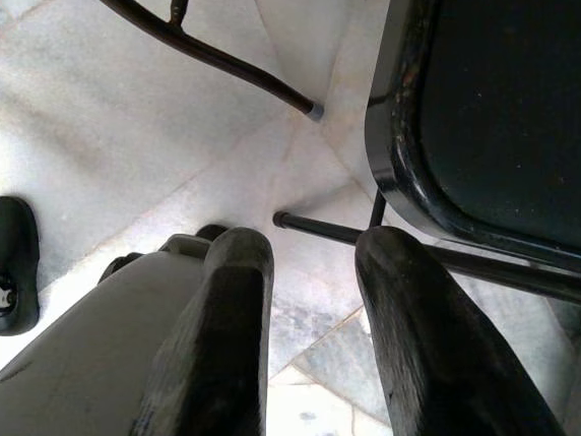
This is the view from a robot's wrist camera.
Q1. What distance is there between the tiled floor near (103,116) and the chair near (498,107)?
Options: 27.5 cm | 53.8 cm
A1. 53.8 cm

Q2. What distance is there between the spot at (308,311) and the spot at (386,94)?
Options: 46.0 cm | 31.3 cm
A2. 46.0 cm

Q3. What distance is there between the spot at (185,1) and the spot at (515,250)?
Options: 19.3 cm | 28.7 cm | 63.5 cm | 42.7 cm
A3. 42.7 cm

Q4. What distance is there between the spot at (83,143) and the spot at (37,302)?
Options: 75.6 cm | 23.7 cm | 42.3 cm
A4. 23.7 cm

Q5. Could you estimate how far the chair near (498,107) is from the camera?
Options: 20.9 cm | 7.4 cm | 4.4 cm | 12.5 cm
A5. 20.9 cm

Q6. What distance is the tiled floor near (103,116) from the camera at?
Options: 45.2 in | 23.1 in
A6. 23.1 in

